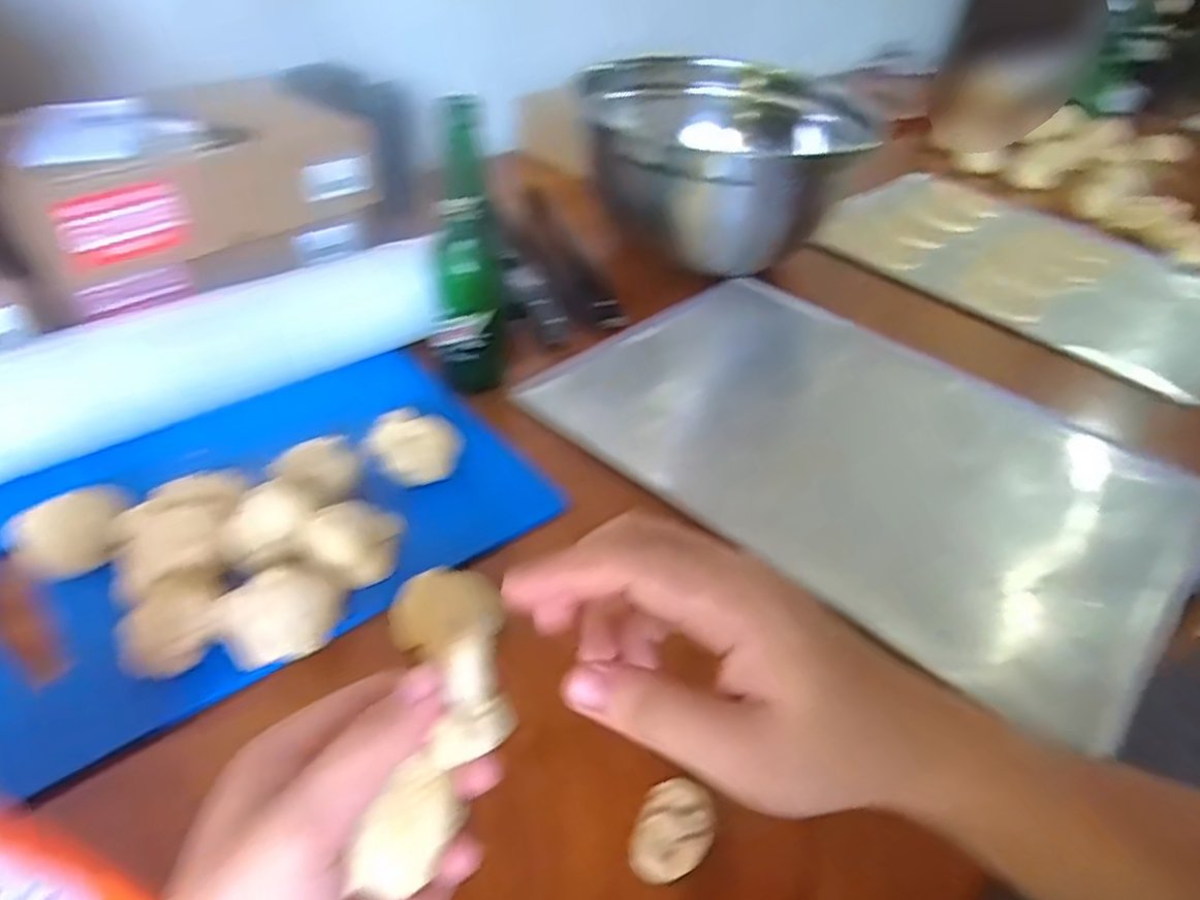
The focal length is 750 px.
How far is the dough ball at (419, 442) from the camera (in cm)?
50.8
